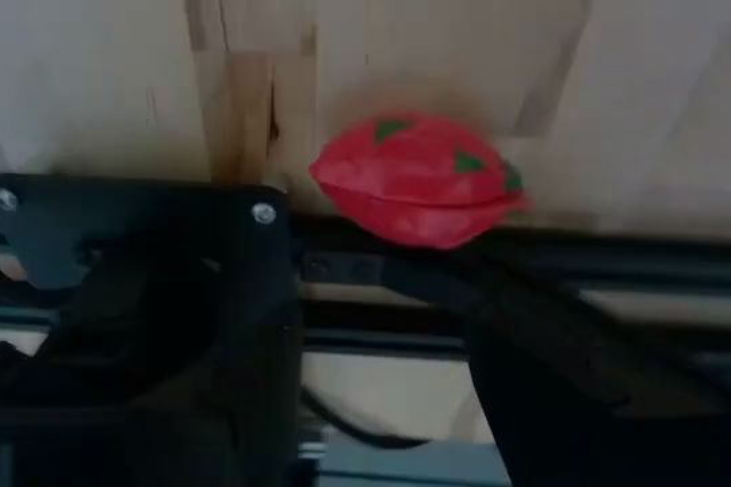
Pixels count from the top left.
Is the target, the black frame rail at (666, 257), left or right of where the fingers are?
right

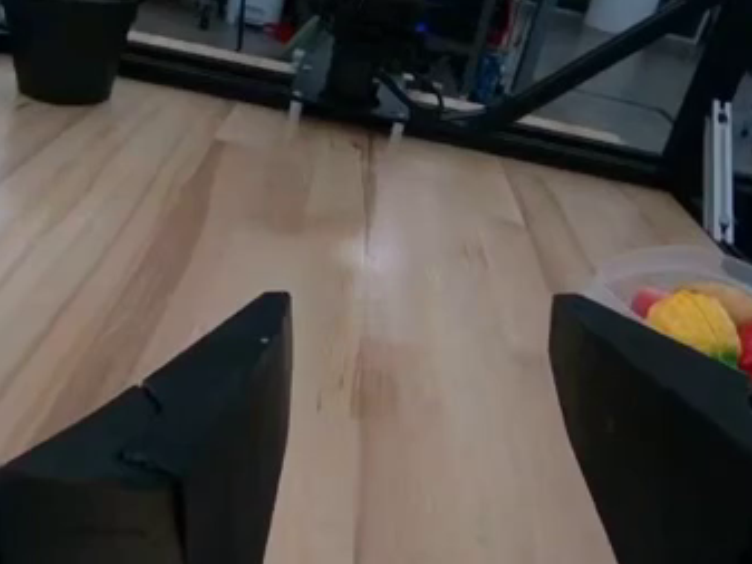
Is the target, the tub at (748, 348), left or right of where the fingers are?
right

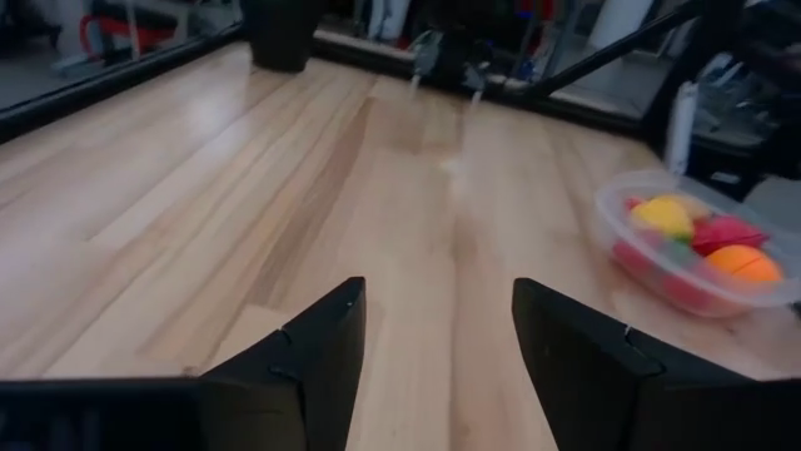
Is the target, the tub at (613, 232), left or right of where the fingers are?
right

